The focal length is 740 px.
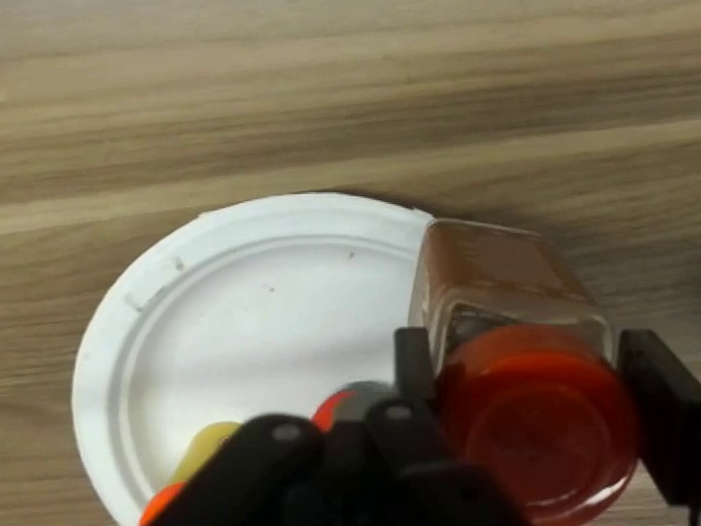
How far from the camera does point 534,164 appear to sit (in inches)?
10.93

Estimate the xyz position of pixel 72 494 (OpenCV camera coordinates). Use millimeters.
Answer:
(-133, 111, 361)

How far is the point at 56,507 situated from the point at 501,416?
0.291m

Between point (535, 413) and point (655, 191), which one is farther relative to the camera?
point (655, 191)

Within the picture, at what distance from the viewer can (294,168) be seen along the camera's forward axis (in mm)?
287

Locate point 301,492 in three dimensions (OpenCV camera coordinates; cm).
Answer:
(-0.7, 3.4, 11.1)

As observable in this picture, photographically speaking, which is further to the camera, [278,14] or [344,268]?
[344,268]

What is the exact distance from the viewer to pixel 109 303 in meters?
0.296

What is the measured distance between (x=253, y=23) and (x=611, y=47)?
12.8 centimetres

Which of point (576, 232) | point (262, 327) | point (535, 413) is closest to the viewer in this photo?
point (535, 413)

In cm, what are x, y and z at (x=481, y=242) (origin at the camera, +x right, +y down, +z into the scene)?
(3.8, -0.6, 21.3)

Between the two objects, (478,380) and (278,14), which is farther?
(278,14)

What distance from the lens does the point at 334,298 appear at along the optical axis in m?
0.306

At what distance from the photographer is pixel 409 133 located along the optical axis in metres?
0.278

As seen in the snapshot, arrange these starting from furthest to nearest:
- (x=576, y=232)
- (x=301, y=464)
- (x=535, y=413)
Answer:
1. (x=576, y=232)
2. (x=535, y=413)
3. (x=301, y=464)

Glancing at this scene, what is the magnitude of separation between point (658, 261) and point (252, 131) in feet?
0.546

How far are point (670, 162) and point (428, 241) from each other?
0.114 metres

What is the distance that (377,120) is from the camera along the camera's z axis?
0.277 meters

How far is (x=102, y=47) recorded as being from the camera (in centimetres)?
27.6

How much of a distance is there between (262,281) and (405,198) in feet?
0.223

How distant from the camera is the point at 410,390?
13.4 cm

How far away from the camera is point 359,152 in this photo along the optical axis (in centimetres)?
28.2

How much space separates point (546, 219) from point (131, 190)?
0.535ft
